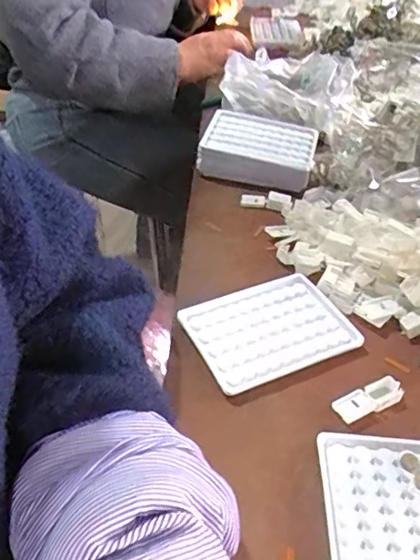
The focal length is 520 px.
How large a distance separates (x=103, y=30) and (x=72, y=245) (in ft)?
1.911

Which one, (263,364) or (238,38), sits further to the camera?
(238,38)

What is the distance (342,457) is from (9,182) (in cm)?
27.7

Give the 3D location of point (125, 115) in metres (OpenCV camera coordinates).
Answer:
(-0.153, -0.295, 0.953)

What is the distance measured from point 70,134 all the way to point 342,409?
827mm

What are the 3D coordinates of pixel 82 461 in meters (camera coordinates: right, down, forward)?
(-0.063, 0.089, 0.252)

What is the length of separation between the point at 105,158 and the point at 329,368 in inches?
29.04

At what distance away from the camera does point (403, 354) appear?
1.433ft

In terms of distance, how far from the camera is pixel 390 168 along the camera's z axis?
0.545m

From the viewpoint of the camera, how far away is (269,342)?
0.429 m

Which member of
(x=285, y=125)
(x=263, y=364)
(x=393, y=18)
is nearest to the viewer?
(x=263, y=364)

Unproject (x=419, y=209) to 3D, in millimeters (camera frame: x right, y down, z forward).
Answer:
(194, -64, 486)

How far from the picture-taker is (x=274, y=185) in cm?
62.2

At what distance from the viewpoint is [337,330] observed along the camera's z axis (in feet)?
1.460

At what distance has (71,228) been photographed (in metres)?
0.346

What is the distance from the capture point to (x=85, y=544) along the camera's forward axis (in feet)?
0.706

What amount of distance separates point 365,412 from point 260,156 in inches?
13.67

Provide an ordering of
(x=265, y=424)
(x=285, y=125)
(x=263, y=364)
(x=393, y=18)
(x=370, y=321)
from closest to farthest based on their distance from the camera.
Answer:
(x=265, y=424) < (x=263, y=364) < (x=370, y=321) < (x=285, y=125) < (x=393, y=18)

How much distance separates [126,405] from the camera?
28.9cm

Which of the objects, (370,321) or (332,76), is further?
(332,76)

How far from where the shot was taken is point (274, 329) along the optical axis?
1.446 feet

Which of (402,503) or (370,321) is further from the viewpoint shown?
(370,321)

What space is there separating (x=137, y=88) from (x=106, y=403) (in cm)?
70.8
